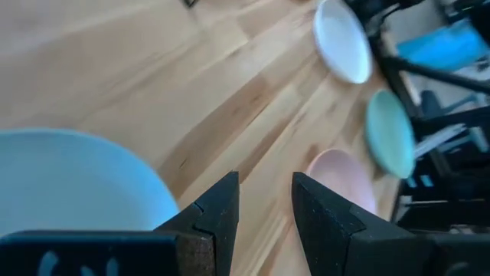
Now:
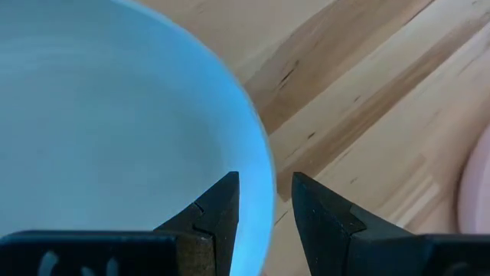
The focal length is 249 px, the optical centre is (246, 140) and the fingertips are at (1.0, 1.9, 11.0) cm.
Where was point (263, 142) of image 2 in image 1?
[174, 204]
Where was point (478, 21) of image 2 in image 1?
[286, 120]
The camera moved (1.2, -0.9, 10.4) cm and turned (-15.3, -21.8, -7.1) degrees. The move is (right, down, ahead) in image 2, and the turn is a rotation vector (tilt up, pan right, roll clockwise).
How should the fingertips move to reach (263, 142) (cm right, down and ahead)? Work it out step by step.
In image 1: (174, 204)
Lens distortion: small, but the parallax is too slight for a reliable depth
Depth ≈ 13.9 cm
Right of the camera = (x - centre x) * depth / focal length = (263 - 246) * 13.9 / 249 = 0.9 cm
Down from the camera = (y - centre y) * depth / focal length = (142 - 140) * 13.9 / 249 = 0.1 cm
Offset = (right, down, depth) - fingertips = (0.9, 0.1, 13.9) - (1.0, 1.9, 11.0) = (-0.1, -1.8, 2.9) cm
If I closed now, would that point be between the fingertips? no
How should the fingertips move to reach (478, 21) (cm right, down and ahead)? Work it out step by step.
In image 1: (286, 120)
Lens distortion: small
Without the rotation = (286, 120) rotated by (15.3, 21.8, 7.1) degrees = (410, 53)
Shift in x = 410 - 478 = -68 px
Pixels from centre = 410 - 246 = 164 px
Depth = (focal length * move right - pixels from centre * move ahead) / shift = (249 * 1.2 - 164 * 10.4) / (-68) = (298.8 - 1705.6) / (-68) = -1406.8 / (-68) = 20.7 cm
Right of the camera ≈ 19.5 cm
Down from the camera ≈ -9.9 cm
Offset = (right, down, depth) - fingertips = (19.5, -9.9, 20.7) - (1.0, 1.9, 11.0) = (18.5, -11.8, 9.7) cm
If I closed now, would that point be between the fingertips? no
